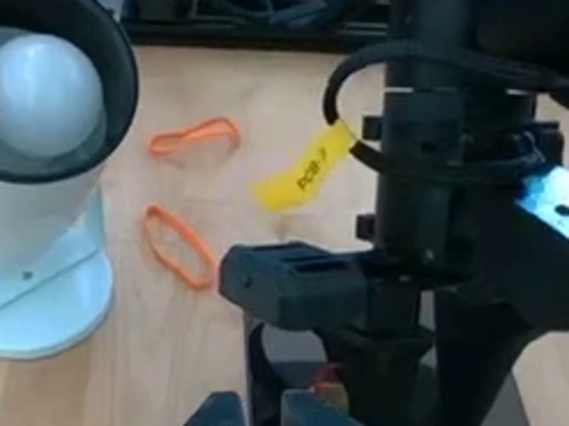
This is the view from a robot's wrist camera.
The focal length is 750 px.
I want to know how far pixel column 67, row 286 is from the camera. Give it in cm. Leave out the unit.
44.5

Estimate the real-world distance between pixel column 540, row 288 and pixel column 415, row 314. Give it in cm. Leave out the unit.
4.8

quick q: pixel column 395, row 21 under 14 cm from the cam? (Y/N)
N

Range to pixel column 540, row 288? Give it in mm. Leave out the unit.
257

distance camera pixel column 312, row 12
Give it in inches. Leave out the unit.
26.7

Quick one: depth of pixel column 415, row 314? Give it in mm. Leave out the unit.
288

